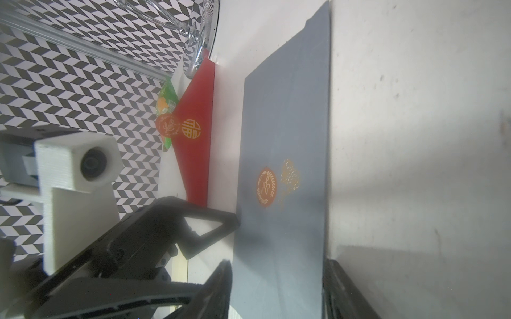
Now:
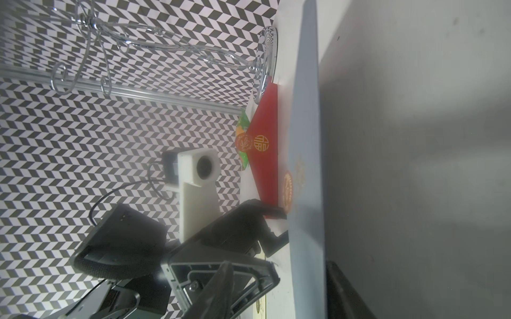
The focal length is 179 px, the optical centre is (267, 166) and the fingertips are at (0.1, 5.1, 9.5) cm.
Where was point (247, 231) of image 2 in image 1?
[161, 235]
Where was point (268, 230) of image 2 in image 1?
[189, 230]
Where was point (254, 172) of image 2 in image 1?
[179, 162]
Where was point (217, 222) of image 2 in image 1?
[118, 234]
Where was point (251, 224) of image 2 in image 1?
[167, 227]
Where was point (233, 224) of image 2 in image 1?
[144, 232]
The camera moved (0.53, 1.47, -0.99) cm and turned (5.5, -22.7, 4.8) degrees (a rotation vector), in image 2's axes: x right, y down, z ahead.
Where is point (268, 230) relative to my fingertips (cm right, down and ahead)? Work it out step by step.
Match in image 1: (189, 230)
Lens distortion: small
Without the rotation = (189, 230) rotated by (-5.5, 22.7, -4.8) degrees = (269, 247)
Parallax in y = 247 - 230 = 17 px
Pixels from centre = 247 - 166 = 81 px
Depth = (focal length · move down - pixels from centre · move ahead) / parallax = (179 · 1.47 - 81 · (-0.99)) / 17 = (263.13 - (-80.19)) / 17 = 343.32 / 17 = 20.2 cm
Right of the camera ≈ 0.1 cm
Down from the camera ≈ 6.8 cm
Offset = (right, down, depth) - fingertips = (0.1, 6.8, 20.2) - (0.1, 5.1, 9.5) = (0.0, 1.7, 10.7) cm
Between the fingers? no
